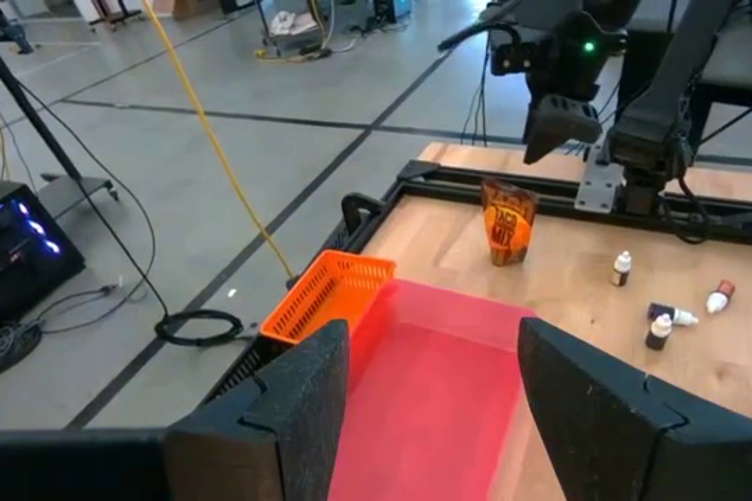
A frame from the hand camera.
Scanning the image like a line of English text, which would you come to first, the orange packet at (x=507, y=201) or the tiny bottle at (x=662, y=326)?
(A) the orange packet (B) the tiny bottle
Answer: A
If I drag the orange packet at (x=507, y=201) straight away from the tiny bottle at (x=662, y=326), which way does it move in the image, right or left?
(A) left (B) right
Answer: A
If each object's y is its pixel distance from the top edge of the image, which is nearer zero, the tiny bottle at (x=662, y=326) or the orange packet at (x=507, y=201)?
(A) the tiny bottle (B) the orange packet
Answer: B
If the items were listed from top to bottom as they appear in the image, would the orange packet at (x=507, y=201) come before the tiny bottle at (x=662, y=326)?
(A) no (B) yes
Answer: B
